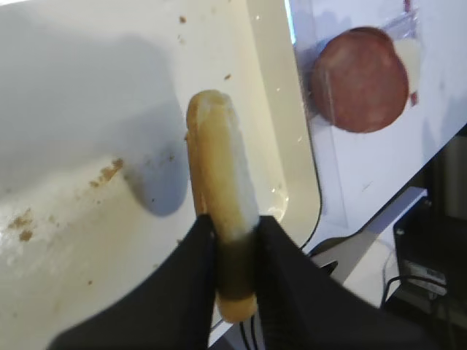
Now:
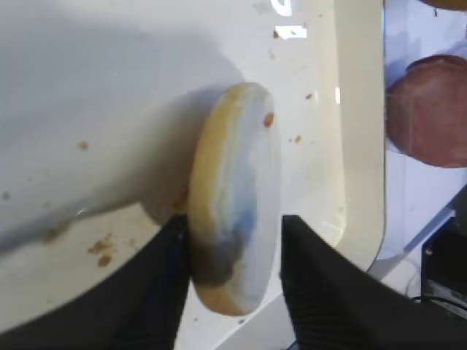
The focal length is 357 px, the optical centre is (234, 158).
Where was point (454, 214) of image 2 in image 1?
[426, 193]
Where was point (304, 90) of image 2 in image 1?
[222, 71]
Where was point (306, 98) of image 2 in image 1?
[225, 78]
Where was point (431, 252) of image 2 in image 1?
[402, 232]
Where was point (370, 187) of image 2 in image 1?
[302, 158]
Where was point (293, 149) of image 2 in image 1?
hidden
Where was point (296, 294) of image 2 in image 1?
on the gripper
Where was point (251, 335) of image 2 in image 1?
hidden
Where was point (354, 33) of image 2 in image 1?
[262, 14]
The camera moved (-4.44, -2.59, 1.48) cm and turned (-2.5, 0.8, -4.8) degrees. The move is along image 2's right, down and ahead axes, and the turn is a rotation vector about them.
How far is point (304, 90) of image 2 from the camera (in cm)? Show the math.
In image 1: (222, 71)
Lens distortion: small
Corrected for the turn = (222, 71) rotated by (2.5, -0.8, 4.8) degrees = (225, 53)
Disparity in x = 225 - 304 = -79 px
Pixels from centre = 225 - 234 = -9 px
Depth = (focal length · move right - pixels from centre · move ahead) / disparity = (357 · (-4.44) - (-9) · 1.48) / (-79) = (-1585.08 - (-13.32)) / (-79) = -1571.76 / (-79) = 19.9 cm
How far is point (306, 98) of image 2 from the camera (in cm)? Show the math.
In image 1: (225, 78)
Lens distortion: small
Corrected for the turn = (225, 78) rotated by (2.5, -0.8, 4.8) degrees = (227, 61)
Disparity in x = 227 - 306 = -79 px
Pixels from centre = 227 - 234 = -7 px
Depth = (focal length · move right - pixels from centre · move ahead) / disparity = (357 · (-4.44) - (-7) · 1.48) / (-79) = (-1585.08 - (-10.36)) / (-79) = -1574.72 / (-79) = 19.9 cm
